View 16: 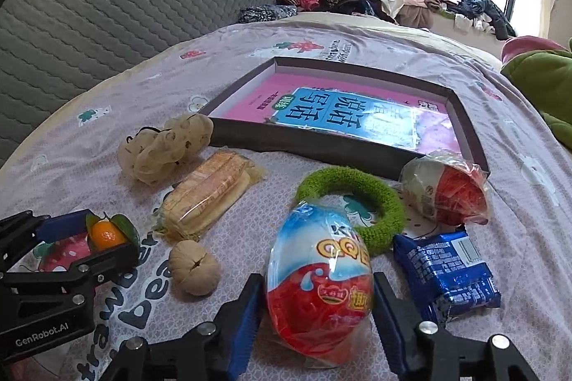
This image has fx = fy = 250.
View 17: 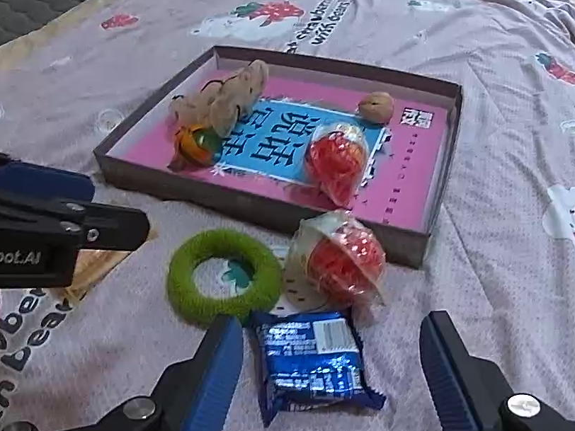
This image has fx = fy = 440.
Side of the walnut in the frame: right.
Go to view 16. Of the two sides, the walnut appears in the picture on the left.
